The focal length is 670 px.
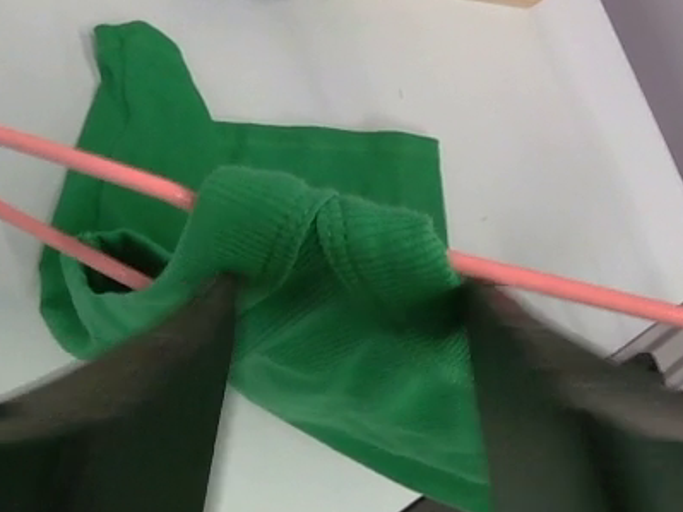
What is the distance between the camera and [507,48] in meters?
0.620

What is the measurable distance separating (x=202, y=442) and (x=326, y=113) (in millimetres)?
428

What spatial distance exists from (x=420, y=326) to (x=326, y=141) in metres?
0.377

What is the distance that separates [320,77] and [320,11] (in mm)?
60

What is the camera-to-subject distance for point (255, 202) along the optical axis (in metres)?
0.140

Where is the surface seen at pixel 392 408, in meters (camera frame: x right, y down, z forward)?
(0.013, 0.038, 0.173)

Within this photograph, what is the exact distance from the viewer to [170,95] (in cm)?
45.3

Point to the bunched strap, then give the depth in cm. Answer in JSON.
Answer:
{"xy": [326, 237], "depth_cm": 13.9}

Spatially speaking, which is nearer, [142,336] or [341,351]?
[142,336]

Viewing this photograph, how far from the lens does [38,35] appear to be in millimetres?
436

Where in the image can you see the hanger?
(60,158)

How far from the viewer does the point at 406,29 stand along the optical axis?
57.0 cm

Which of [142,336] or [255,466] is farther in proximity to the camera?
[255,466]

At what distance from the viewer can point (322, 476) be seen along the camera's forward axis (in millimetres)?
473

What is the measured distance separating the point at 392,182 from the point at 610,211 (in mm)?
249

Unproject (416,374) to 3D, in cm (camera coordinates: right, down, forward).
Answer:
(1.8, 2.8, 16.1)

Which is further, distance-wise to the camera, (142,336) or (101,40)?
(101,40)

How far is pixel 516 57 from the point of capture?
2.042 ft

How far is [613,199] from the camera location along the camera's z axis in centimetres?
64.8
